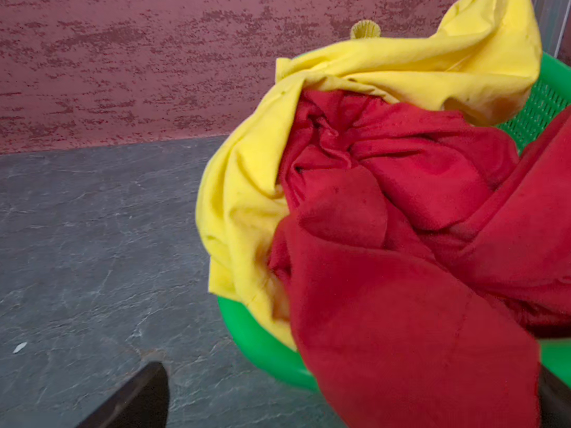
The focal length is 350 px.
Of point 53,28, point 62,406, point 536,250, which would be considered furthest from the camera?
point 53,28

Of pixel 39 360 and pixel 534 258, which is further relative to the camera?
pixel 39 360

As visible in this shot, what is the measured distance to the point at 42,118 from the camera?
524 mm

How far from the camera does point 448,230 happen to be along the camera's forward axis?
15.7 cm

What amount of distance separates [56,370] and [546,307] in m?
0.294

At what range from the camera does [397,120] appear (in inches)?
6.37

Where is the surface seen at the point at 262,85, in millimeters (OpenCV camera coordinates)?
(-28, -162, 467)

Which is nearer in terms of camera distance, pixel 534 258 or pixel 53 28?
pixel 534 258

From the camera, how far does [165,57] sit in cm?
45.6

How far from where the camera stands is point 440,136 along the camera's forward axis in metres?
0.161

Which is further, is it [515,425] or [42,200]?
[42,200]

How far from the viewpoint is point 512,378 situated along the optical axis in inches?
3.05

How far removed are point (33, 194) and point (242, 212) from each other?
1.310 ft

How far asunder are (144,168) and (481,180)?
389mm

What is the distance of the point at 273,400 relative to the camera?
0.221 meters

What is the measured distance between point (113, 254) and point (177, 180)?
0.349ft

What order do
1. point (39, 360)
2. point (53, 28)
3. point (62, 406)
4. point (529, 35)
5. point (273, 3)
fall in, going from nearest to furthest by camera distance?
1. point (529, 35)
2. point (62, 406)
3. point (39, 360)
4. point (273, 3)
5. point (53, 28)

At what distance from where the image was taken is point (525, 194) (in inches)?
5.69

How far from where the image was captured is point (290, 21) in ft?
1.359

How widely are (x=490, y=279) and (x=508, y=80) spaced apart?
100mm

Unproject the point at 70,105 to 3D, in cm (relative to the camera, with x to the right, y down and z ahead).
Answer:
(-28.2, -13.9, 50.8)

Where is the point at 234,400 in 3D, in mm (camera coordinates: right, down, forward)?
(-27, 102, 225)

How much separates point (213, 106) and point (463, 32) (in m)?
0.378
